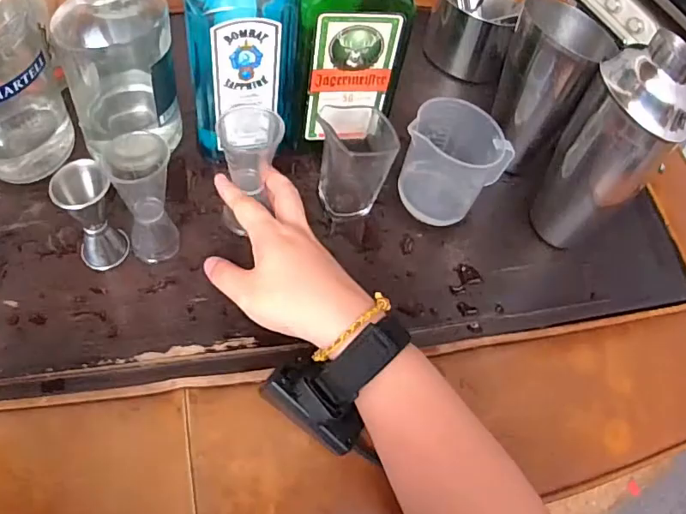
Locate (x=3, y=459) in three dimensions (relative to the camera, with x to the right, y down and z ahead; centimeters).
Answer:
(-23.3, 14.0, 29.2)

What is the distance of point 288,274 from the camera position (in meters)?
0.32

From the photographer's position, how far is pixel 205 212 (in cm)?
45.0

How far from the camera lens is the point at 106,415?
325 mm

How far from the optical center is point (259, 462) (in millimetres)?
328

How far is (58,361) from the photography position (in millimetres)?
340

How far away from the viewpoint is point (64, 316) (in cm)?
36.2

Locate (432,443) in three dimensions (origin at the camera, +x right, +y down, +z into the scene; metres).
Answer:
(0.055, 0.104, 0.289)

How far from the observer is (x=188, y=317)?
14.86 inches

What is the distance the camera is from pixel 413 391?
300 millimetres

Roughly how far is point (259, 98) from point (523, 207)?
0.27m

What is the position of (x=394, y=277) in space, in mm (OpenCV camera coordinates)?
(43, 17, 438)

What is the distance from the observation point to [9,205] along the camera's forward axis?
407 millimetres
